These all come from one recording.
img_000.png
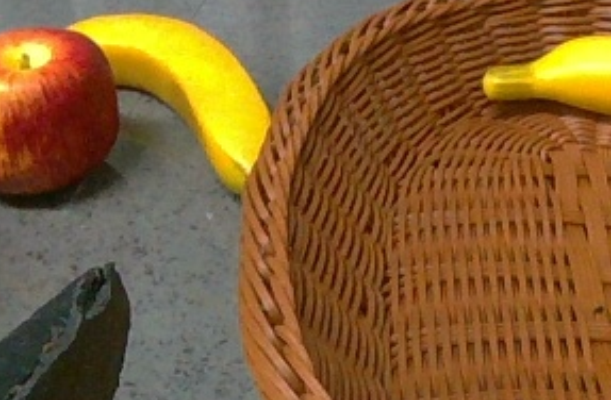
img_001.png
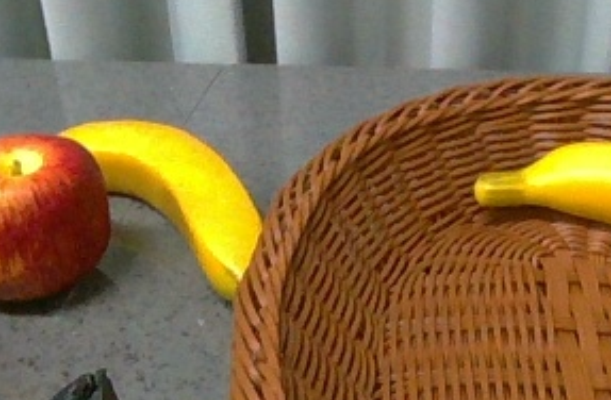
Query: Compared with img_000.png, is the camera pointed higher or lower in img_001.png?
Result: higher
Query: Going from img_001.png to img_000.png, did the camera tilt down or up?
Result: down
